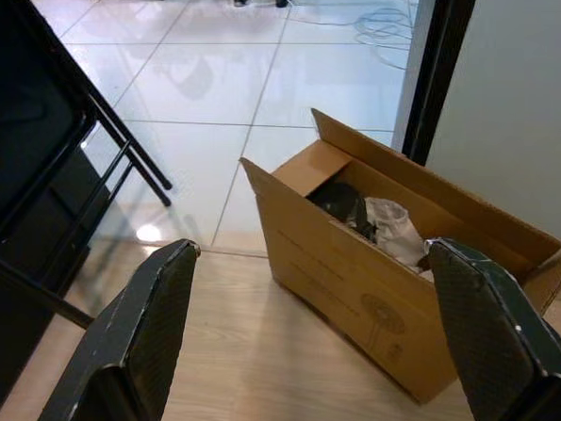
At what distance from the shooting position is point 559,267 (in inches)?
18.05

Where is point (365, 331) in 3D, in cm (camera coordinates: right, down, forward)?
(15.2, 21.8, 68.7)

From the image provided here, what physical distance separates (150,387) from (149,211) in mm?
1027

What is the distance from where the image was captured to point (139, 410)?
70 millimetres

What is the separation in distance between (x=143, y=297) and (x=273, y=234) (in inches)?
25.04

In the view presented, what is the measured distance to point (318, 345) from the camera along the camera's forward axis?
0.787 m

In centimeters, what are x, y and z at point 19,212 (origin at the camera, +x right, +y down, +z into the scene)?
(-44.0, 0.3, 65.6)

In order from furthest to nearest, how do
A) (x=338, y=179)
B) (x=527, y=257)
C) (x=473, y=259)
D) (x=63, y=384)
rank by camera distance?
1. (x=338, y=179)
2. (x=527, y=257)
3. (x=473, y=259)
4. (x=63, y=384)

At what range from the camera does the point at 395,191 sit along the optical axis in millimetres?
666

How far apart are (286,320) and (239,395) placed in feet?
0.571

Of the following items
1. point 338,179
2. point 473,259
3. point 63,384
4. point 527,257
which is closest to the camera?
point 63,384

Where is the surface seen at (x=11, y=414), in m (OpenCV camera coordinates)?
(-0.515, 0.393, 0.747)

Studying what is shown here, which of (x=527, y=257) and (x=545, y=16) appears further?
(x=527, y=257)

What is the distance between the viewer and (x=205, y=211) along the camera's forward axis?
1024mm

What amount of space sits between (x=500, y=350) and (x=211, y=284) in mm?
859

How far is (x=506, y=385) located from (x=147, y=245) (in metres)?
0.983

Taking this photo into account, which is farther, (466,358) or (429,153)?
(429,153)

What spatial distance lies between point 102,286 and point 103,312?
93.2 cm

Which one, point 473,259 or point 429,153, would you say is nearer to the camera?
point 473,259

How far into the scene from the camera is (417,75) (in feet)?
1.923

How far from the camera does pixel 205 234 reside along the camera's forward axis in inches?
38.48

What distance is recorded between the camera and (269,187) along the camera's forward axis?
1.982 feet

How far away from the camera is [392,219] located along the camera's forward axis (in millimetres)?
681
